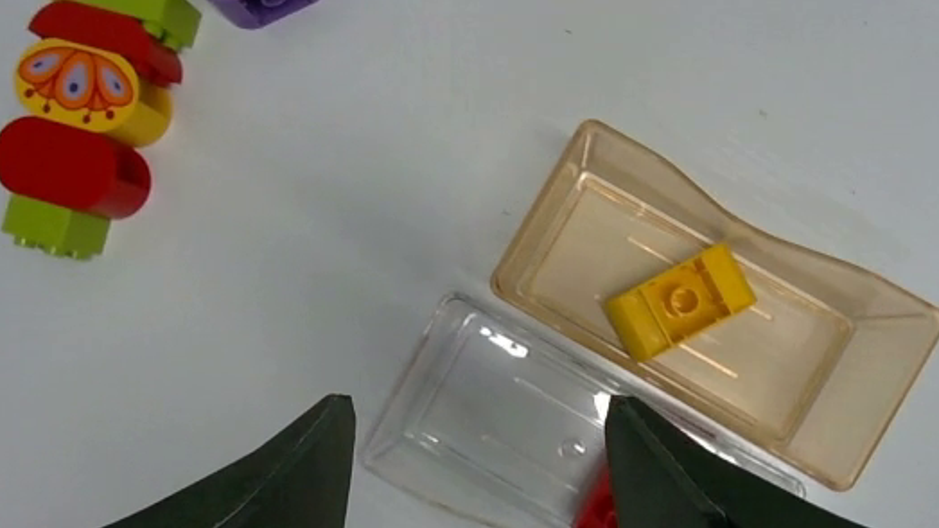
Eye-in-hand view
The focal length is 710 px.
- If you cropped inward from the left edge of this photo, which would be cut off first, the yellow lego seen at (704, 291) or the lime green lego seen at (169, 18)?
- The lime green lego.
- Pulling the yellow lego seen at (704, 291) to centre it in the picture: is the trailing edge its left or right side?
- Right.
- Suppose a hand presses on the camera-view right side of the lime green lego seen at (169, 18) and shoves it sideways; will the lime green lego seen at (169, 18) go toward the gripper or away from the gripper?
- Away from the gripper.
